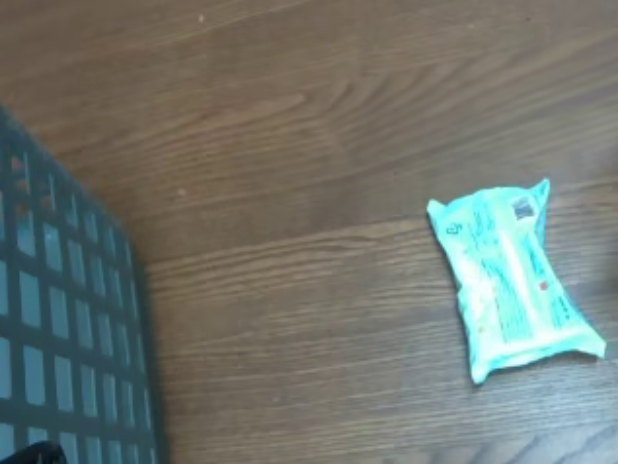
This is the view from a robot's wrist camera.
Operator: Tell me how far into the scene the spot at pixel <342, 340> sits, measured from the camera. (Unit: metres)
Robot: 0.429 m.
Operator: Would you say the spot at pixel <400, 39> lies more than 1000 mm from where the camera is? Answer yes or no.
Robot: No.
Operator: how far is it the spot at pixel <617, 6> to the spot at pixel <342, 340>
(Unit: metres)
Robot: 0.327 m.
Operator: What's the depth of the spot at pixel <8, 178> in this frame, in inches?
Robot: 12.8 in.
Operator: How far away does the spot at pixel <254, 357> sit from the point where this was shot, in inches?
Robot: 17.4 in.
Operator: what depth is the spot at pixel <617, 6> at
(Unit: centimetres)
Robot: 46.2 cm.
